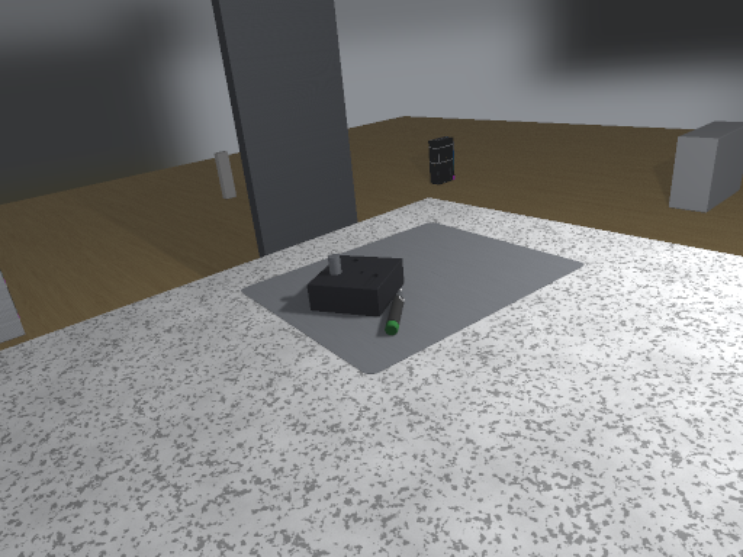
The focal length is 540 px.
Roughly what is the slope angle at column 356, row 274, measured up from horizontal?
0 degrees
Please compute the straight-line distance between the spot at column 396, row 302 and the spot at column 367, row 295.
0.034 m
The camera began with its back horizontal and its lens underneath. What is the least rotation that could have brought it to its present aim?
66 degrees
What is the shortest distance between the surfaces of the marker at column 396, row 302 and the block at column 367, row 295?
0.006 m
